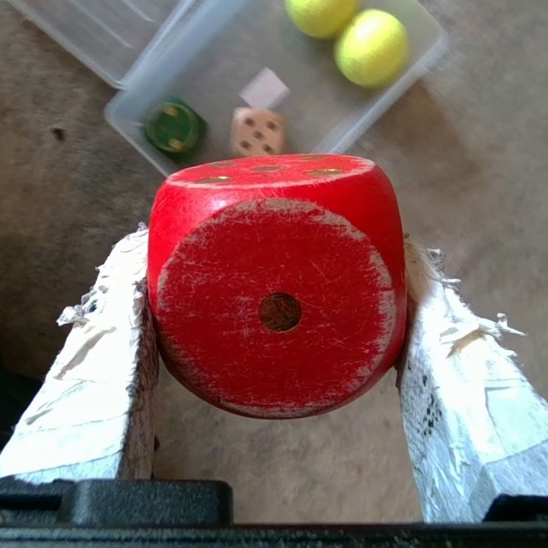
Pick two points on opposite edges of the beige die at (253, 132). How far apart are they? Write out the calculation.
Physical span ~ 5.0 cm
Edge pixels: (231, 131), (284, 134)
Span in the image = sqrt((284 - 231)**2 + (134 - 131)**2) = 53 px
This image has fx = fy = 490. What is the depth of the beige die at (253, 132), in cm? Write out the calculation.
Distance from the camera = focal length * physical span / span in the image = 490 * 5.0 / 53 = 46.2 cm
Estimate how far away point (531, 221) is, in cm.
53.9
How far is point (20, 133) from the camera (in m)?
0.522
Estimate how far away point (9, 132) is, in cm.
52.2
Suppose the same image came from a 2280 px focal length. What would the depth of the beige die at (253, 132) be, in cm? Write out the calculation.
Distance from the camera = focal length * physical span / span in the image = 2280 * 5.0 / 53 = 215.1 cm
